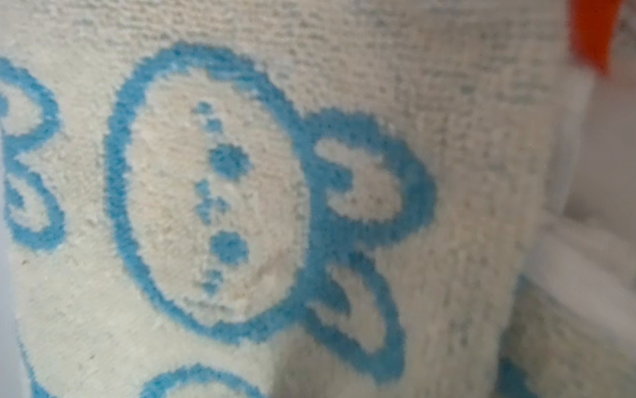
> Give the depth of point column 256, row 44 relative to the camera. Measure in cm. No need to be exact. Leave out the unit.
8
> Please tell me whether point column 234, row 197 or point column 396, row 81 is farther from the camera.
point column 234, row 197
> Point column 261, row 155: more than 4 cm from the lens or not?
Yep.
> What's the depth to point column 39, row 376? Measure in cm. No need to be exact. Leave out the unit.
14
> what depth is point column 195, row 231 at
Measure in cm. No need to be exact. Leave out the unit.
9
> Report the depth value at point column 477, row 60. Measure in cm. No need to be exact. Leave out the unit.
6
